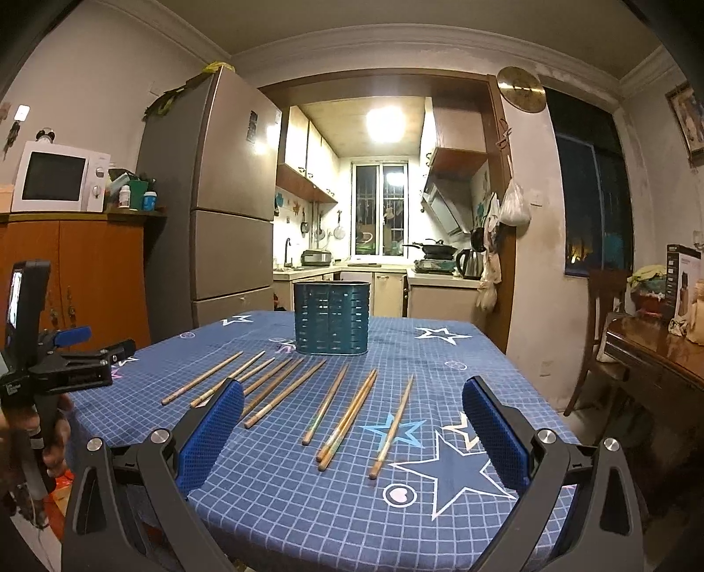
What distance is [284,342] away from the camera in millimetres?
587

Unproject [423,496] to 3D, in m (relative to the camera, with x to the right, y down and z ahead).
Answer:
(0.059, 0.161, 0.174)

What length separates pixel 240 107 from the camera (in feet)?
3.09

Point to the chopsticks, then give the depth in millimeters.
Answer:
[348, 414], 306 millimeters

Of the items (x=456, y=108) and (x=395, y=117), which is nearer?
(x=456, y=108)

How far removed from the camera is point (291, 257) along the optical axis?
288.2 cm

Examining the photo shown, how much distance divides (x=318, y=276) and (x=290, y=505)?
2.32m

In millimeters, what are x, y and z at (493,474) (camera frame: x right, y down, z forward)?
(131, 161, 185)

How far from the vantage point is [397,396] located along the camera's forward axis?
0.36 m

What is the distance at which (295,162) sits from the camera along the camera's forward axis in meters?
2.06

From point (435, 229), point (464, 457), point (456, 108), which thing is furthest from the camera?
point (435, 229)

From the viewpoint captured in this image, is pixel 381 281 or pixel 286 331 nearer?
pixel 286 331

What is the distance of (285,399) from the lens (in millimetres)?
344

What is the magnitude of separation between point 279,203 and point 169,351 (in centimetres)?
252.1

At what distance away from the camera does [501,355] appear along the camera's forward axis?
0.49 m

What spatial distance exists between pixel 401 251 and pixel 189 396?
11.612 ft

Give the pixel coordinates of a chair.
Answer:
(603, 317)

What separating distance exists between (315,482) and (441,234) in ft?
11.38

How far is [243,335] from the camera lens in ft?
2.05

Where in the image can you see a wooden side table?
(651, 352)
